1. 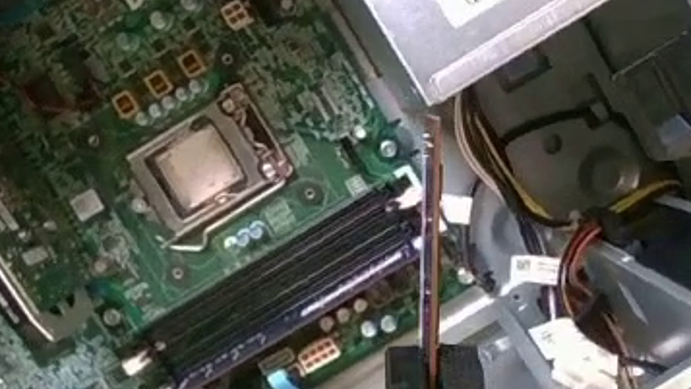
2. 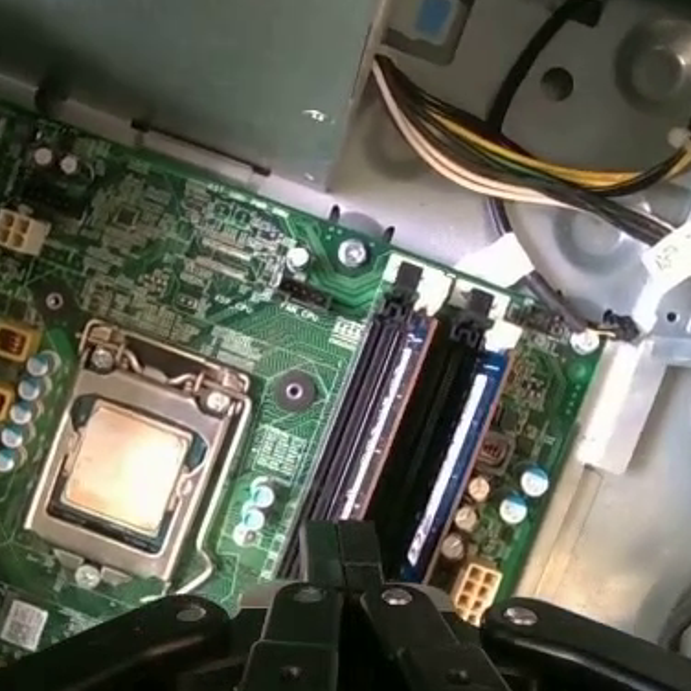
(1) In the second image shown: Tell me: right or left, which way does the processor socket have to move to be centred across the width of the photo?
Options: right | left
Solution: right
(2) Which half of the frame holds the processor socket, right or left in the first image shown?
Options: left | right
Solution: left
